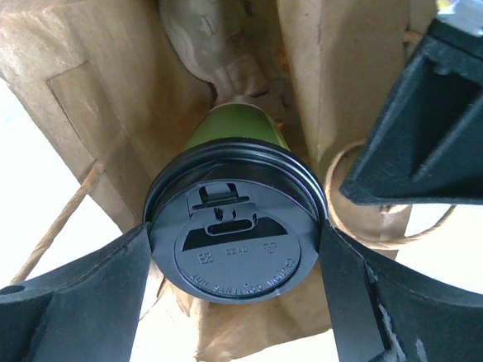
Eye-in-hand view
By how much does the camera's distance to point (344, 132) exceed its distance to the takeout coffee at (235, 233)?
2.7 centimeters.
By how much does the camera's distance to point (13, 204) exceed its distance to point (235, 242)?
17.8 centimeters.
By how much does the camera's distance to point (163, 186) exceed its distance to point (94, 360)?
5.1 centimeters.
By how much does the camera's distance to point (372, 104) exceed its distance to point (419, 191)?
2.1 centimeters.
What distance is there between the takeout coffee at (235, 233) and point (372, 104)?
8.8 centimeters.
